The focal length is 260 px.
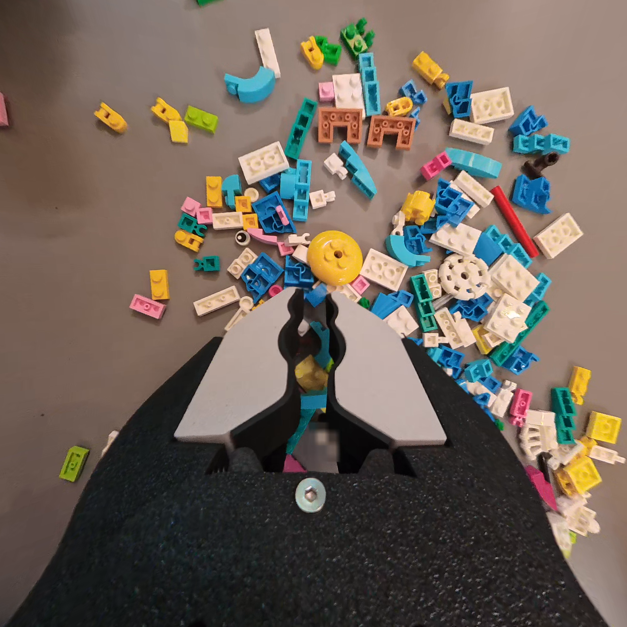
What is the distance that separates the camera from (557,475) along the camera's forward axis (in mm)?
159

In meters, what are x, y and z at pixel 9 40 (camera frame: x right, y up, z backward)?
(-0.158, 0.142, -0.137)

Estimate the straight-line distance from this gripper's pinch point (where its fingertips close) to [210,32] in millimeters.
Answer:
155

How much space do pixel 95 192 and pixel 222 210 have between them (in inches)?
2.65

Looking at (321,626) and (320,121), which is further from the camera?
(320,121)

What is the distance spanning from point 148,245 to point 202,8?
133 mm

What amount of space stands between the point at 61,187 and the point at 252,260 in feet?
0.353

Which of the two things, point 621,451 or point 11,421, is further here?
point 621,451

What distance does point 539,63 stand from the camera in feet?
0.514

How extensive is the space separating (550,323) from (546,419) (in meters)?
0.058

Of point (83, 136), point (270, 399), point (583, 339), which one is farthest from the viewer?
point (583, 339)

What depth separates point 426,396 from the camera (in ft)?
0.240

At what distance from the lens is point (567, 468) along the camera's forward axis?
0.155 meters

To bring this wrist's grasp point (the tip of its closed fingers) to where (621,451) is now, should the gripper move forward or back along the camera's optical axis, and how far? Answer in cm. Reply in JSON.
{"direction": "forward", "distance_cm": 2.2}

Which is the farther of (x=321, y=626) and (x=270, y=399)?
(x=270, y=399)

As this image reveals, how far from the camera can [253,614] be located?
37mm

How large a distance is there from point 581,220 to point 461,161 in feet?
0.281

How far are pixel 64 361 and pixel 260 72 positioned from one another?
0.614 feet

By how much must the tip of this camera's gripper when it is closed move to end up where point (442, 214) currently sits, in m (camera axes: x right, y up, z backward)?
(0.071, 0.045, -0.004)

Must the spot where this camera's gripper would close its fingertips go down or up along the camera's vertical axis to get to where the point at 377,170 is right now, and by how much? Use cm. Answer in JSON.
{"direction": "up", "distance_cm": 7.3}

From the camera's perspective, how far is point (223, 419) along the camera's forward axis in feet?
0.219

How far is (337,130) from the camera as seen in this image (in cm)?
15.0

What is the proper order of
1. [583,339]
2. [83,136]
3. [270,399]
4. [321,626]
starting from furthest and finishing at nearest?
[583,339] → [83,136] → [270,399] → [321,626]

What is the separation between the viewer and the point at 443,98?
0.154 m

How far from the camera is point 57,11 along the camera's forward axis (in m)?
0.138

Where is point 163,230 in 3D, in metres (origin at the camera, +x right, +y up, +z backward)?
(-0.083, 0.046, -0.145)

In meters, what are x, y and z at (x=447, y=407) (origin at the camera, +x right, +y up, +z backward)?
(0.036, -0.025, -0.070)
